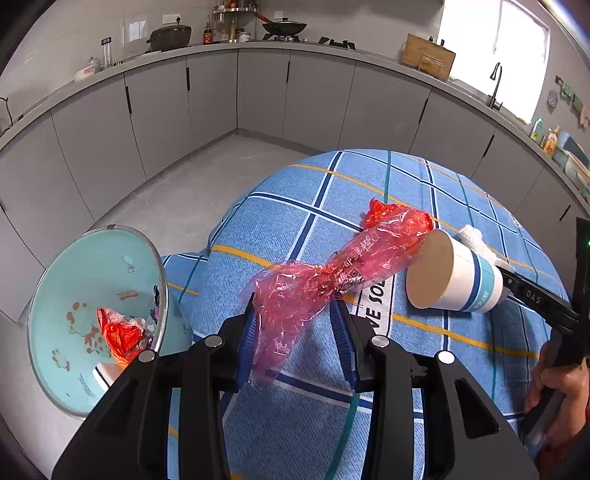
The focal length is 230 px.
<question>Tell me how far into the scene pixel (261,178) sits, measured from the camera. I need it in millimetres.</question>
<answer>1318</answer>
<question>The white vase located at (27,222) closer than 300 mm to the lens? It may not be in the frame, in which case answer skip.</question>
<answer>skip</answer>
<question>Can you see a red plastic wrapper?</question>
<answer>yes</answer>
